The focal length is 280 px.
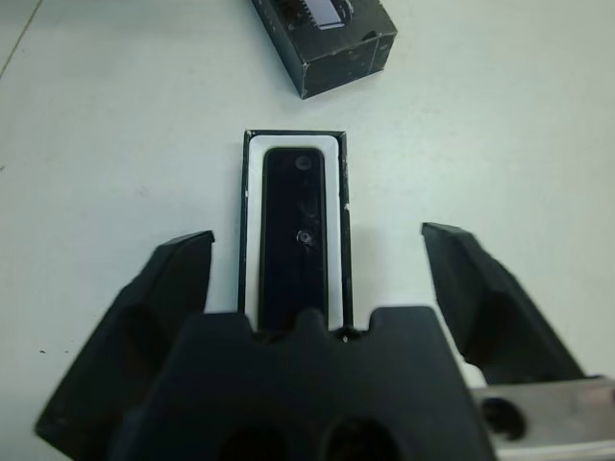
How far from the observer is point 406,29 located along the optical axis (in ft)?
0.57

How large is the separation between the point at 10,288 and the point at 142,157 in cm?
9.0

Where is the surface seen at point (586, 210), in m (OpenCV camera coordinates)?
(0.156, -0.021, 0.162)

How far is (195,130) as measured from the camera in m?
0.15

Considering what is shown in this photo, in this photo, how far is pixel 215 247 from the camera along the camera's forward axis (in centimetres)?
14.5

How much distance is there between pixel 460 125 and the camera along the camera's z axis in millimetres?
166

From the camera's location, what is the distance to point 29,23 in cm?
16.0

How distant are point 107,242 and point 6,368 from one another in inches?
2.93

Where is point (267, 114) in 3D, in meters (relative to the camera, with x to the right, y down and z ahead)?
(-0.028, -0.074, 0.159)

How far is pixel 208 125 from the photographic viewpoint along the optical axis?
156 mm

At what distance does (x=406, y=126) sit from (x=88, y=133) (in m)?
0.17

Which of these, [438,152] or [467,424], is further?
[438,152]

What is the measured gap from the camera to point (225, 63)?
0.16 m

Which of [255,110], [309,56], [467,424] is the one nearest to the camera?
[467,424]

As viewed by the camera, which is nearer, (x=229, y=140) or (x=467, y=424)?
(x=467, y=424)

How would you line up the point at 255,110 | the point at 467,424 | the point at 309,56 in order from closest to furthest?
the point at 467,424 → the point at 309,56 → the point at 255,110

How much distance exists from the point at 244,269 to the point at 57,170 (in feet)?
0.39

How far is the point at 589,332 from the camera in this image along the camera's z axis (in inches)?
5.89

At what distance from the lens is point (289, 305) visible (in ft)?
0.40

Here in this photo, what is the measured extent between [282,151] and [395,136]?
6.9 centimetres

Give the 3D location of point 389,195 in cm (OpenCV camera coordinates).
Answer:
(3.9, -2.8, 15.6)

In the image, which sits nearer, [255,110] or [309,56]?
[309,56]

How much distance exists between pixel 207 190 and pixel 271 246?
5.3 cm
